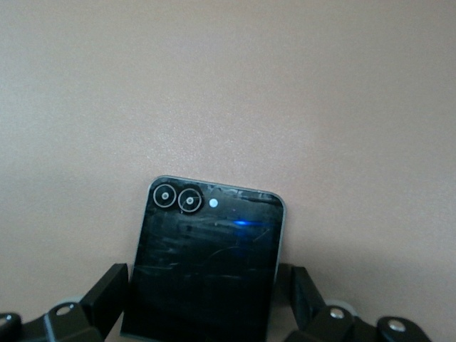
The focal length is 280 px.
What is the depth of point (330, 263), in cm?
14.6
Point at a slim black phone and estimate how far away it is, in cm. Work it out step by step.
Pixel: (206, 263)
Edge pixels: (137, 254), (275, 276)
Size in pixels = sqrt((275 - 137)^2 + (276 - 254)^2) = 140 px
Physical size: about 7.2 cm
Distance = focal length * physical size / size in pixels = 280 * 7.2 / 140 = 14.4 cm
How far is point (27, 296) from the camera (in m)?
0.156
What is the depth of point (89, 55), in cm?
17.3
